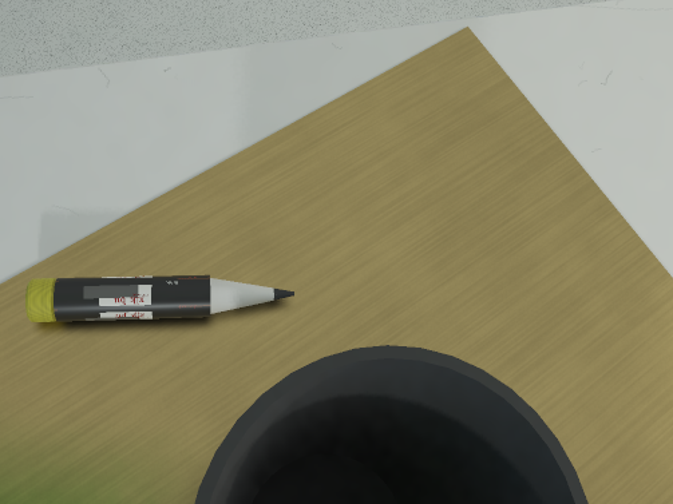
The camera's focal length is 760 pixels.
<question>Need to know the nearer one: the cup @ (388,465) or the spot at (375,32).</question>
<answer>the cup @ (388,465)</answer>
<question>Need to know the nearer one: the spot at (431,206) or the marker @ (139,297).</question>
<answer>the marker @ (139,297)</answer>
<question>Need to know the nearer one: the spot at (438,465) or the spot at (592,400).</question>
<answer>the spot at (438,465)</answer>
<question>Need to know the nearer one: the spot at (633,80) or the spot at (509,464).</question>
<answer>the spot at (509,464)</answer>
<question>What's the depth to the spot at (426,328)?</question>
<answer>30 cm</answer>
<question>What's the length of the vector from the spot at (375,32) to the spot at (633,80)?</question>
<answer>12 cm</answer>
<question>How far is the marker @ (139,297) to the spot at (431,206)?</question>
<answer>12 cm</answer>
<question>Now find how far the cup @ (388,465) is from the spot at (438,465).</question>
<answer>3 cm</answer>
